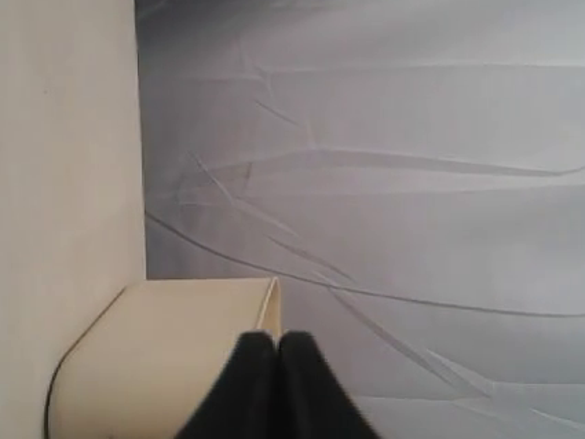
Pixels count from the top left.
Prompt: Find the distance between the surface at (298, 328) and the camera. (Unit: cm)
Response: 86

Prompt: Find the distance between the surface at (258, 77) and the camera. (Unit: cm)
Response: 82

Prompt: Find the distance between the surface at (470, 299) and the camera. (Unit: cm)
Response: 82

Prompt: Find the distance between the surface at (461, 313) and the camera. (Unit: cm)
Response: 82

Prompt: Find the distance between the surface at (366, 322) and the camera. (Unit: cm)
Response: 84

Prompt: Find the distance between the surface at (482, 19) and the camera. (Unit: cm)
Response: 77

